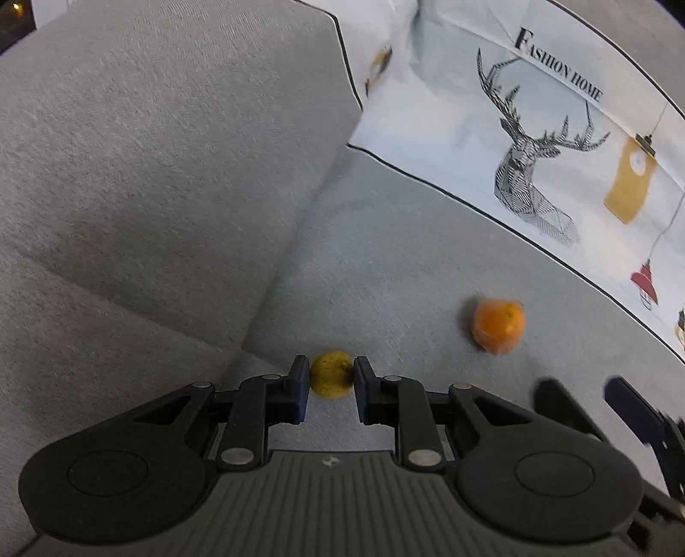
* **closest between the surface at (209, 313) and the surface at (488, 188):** The surface at (209, 313).
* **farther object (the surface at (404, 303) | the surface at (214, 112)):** The surface at (404, 303).
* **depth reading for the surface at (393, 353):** 205 mm.
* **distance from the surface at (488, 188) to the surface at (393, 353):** 209 mm.
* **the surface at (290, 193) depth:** 177 mm.
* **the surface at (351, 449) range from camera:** 174 mm.
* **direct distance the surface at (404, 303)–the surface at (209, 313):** 135 mm.
